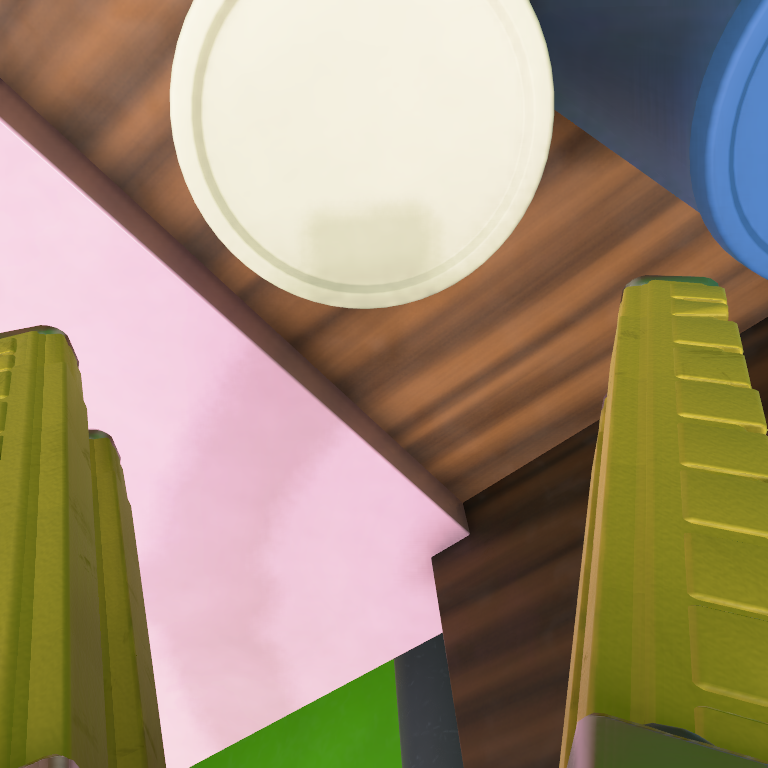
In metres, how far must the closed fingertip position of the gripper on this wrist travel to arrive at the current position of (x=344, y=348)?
0.270

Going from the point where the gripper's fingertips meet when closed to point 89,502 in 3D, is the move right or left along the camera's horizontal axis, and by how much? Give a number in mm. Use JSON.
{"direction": "left", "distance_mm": 42}

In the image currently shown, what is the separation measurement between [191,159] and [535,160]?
0.083m

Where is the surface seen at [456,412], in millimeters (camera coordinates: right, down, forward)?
(55, 21, 451)

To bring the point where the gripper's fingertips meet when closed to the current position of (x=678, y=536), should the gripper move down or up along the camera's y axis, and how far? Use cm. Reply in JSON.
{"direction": "down", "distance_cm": 2.0}

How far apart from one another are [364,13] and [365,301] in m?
0.068

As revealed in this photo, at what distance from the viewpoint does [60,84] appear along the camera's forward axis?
316 mm

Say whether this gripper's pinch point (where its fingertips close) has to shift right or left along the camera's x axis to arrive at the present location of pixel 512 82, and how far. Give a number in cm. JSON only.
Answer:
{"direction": "right", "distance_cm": 3.7}

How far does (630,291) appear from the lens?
0.128 metres

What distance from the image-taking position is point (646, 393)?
98mm

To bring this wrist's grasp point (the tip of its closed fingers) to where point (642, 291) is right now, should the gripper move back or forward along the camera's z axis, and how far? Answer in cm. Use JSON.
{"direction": "back", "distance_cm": 2.0}

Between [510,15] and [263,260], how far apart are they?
0.080 meters

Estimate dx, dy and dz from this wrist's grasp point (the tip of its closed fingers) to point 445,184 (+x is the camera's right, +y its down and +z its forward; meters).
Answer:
(0.023, -0.049, 0.004)

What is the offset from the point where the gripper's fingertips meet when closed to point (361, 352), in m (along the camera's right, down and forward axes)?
(-0.008, -0.020, 0.271)

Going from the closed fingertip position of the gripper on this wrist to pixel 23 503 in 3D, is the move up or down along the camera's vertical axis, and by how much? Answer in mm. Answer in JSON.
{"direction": "down", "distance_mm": 19}

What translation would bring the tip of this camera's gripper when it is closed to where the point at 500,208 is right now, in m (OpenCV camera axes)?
(0.038, -0.044, 0.007)

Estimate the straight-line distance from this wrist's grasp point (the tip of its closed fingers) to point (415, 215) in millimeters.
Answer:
45

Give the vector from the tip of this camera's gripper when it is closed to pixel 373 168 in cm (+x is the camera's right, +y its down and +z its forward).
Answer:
(0.5, -5.1, 0.1)

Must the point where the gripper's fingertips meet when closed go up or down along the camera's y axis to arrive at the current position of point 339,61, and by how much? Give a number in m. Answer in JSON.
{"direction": "up", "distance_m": 0.071}

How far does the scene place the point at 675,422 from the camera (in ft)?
0.297
